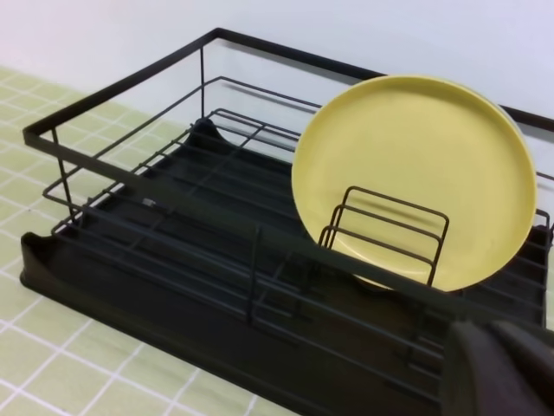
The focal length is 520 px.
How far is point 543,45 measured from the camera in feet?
1.606

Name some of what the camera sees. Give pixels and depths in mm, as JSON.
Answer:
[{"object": "shelf", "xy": [165, 251], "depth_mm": 473}, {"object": "plate", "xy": [415, 180], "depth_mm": 433}]

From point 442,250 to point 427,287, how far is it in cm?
14.7

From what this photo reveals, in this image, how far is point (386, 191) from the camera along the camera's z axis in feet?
1.462

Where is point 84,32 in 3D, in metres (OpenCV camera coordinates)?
(-0.243, -0.253, 0.703)

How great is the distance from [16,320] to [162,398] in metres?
0.133

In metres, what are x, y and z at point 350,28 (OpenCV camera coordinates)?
(0.086, -0.204, 0.554)

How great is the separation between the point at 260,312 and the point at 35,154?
0.345 metres

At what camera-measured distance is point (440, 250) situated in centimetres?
42.3

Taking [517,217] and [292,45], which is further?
[292,45]

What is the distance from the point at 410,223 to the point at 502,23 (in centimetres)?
21.3

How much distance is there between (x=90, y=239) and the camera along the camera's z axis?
0.475m

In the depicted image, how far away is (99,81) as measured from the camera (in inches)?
29.13

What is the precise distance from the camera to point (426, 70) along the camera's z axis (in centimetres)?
54.7

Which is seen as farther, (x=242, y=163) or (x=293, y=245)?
(x=242, y=163)

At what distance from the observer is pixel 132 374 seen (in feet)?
1.233

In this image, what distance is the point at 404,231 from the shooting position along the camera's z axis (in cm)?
45.4

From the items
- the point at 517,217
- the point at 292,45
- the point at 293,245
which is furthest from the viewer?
the point at 292,45
